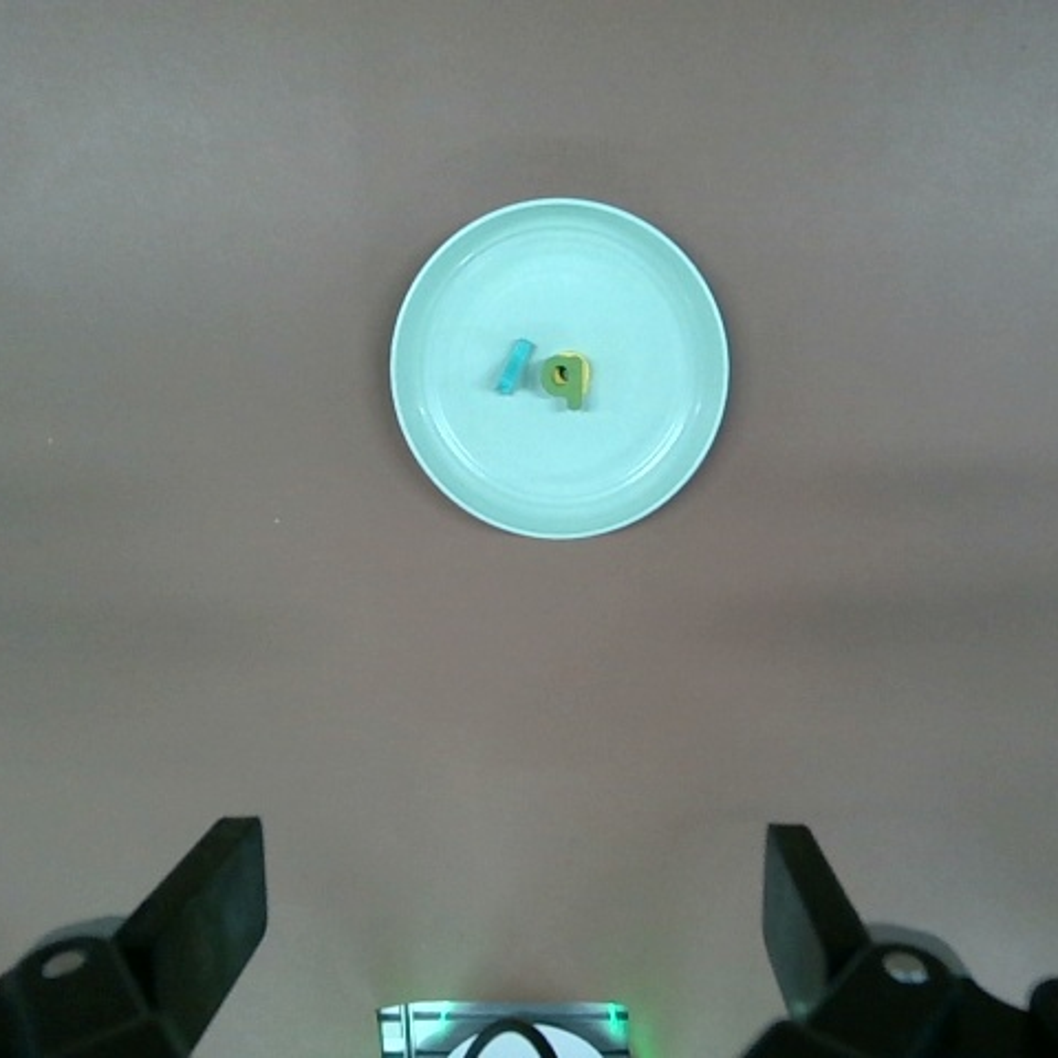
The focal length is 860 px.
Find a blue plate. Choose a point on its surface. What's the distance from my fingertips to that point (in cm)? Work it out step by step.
Where the fingertips would meet: pixel (522, 843), depth: about 16.4 cm
Blue plate: pixel (560, 274), depth: about 50.3 cm
Forward = object depth - fingertip depth = 50.3 - 16.4 = 33.9 cm
Right of the fingertips: about 0.0 cm
Down from the fingertips: about -21.2 cm
Total distance = sqrt(forward^2 + right^2 + down^2) = sqrt(33.9^2 + 0.0^2 + (-21.2)^2) = 40.0 cm
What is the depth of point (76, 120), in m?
0.480
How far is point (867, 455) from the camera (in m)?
0.541
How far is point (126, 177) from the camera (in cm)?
48.9
